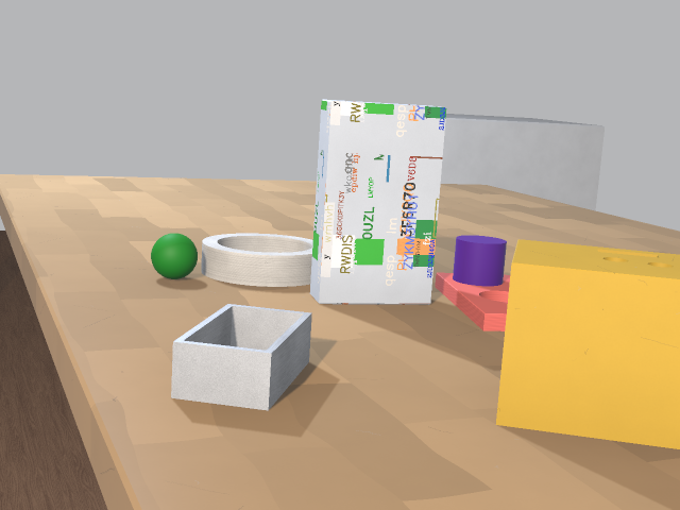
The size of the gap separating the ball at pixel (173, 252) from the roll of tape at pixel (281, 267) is 1.0 cm.
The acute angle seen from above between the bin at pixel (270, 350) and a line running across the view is 79°.
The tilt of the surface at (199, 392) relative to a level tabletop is 90°.
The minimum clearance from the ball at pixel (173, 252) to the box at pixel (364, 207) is 9.0 cm.
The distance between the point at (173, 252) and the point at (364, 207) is 14.8 cm.
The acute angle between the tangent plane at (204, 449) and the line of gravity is 90°.
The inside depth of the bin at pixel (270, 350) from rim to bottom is 2.4 cm.
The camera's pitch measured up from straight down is 80°.
